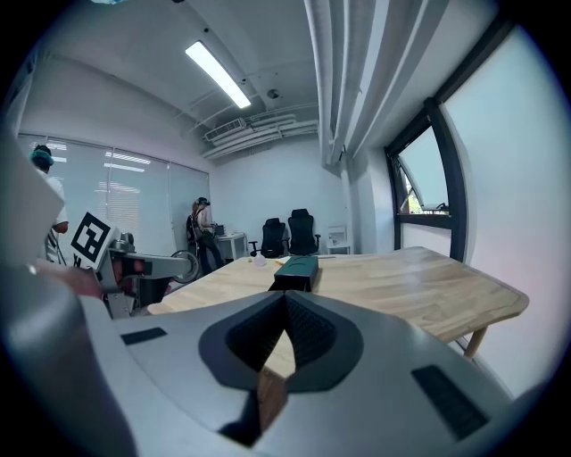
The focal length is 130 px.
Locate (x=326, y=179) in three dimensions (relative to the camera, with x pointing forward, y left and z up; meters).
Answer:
(2.637, -0.838, 0.945)

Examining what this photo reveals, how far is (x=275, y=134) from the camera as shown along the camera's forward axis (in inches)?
97.08

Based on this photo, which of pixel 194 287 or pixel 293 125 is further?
pixel 293 125

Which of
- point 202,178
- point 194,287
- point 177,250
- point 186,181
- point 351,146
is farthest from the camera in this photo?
point 202,178

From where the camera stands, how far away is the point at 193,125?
7.825 ft

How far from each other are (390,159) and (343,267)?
1.603 m

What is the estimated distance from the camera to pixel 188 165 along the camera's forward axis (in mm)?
2460

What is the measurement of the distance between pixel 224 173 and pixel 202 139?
1067mm

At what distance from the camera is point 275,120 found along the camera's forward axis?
2325mm

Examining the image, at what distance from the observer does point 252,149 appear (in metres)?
2.971

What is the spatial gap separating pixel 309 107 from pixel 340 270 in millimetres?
3210

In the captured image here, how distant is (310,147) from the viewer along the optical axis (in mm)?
2659

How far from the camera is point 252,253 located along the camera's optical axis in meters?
2.394

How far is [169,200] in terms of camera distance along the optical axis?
6.805ft

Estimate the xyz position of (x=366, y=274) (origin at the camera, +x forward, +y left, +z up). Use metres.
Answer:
(0.546, -0.366, -0.223)

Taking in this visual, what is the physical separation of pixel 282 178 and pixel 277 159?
481 millimetres

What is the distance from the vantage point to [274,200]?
291.5 centimetres

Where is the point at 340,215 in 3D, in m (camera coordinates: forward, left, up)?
(2.628, -1.099, 0.207)

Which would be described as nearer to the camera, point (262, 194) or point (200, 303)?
point (200, 303)

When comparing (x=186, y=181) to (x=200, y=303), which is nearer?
(x=200, y=303)

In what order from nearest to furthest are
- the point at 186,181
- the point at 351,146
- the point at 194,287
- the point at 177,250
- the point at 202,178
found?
the point at 194,287, the point at 351,146, the point at 177,250, the point at 186,181, the point at 202,178

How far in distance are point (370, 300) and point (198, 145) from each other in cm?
398.1

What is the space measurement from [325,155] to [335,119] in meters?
0.871
